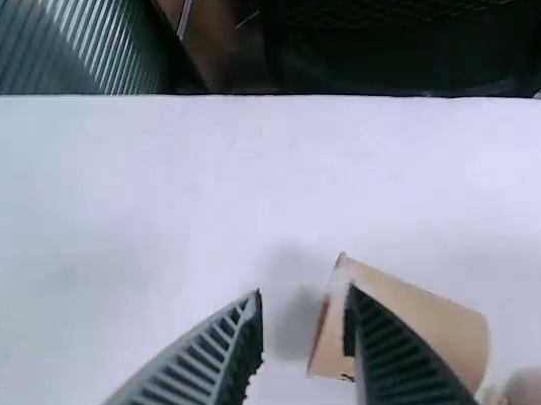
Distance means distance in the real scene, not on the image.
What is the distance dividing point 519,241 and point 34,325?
0.34 metres

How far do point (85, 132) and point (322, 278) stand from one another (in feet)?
0.78

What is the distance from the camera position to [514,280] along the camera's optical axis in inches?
11.76

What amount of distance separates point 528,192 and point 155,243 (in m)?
0.28

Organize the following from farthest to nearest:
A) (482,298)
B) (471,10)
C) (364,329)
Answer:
(471,10) → (482,298) → (364,329)

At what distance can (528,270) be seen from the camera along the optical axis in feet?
0.99

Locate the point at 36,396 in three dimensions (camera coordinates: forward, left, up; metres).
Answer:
(0.302, 0.153, -0.127)

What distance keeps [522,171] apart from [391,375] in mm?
297

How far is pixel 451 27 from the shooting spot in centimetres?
61.6

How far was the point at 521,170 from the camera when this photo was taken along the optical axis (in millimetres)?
336

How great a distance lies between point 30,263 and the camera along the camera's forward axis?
34.8cm

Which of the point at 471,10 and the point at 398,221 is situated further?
the point at 471,10

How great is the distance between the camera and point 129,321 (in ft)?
1.04

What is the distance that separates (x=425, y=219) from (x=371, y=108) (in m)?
0.11

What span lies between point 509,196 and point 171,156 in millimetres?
261

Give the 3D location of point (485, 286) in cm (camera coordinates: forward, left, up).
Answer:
(29.9, -14.4, -5.6)

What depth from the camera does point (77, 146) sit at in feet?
1.28

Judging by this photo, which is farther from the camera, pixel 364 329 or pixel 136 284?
pixel 136 284

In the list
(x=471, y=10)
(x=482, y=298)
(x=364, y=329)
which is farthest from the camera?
(x=471, y=10)

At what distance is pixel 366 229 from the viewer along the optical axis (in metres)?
0.33

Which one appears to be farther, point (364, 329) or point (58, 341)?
point (58, 341)

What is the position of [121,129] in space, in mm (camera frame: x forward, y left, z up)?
(394, 125, 61)

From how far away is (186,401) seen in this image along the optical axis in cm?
8.9
